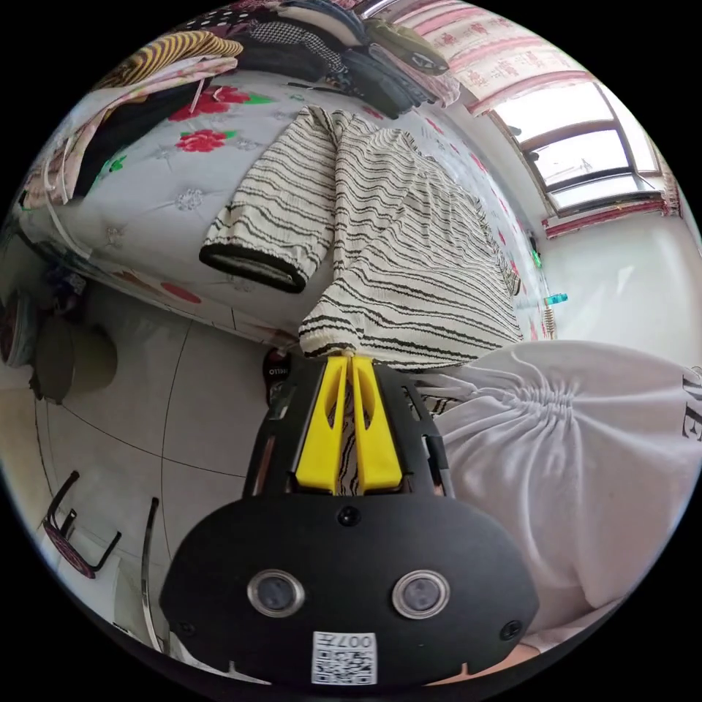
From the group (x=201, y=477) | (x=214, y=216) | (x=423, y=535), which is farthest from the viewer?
(x=201, y=477)

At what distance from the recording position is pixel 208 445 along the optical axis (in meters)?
0.821

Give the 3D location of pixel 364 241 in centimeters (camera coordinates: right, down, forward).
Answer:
(1.5, -17.3, 28.1)

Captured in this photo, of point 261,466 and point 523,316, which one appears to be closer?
point 261,466

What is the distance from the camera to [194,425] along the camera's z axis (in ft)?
2.618

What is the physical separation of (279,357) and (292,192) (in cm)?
81.8

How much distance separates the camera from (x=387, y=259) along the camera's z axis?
296 mm

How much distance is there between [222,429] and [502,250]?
163.9 centimetres

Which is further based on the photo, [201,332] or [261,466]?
[201,332]

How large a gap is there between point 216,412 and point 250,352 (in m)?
0.358

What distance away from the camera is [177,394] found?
2.522 ft

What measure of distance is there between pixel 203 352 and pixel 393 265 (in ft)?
3.294

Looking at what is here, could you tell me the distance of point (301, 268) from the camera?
23.9 centimetres

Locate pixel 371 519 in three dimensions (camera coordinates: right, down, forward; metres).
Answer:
(0.005, 0.044, 0.045)

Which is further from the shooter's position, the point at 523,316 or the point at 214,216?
the point at 523,316

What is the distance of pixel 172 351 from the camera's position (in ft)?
2.553

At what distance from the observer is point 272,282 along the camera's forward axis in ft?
0.747

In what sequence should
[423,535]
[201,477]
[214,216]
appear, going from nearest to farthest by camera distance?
[423,535], [214,216], [201,477]

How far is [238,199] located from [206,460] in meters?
1.121

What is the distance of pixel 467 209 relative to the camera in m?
0.512

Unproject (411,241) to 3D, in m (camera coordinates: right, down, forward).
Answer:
(0.109, -0.220, 0.350)

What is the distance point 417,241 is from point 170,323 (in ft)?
3.711

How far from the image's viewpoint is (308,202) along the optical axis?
25.1 cm
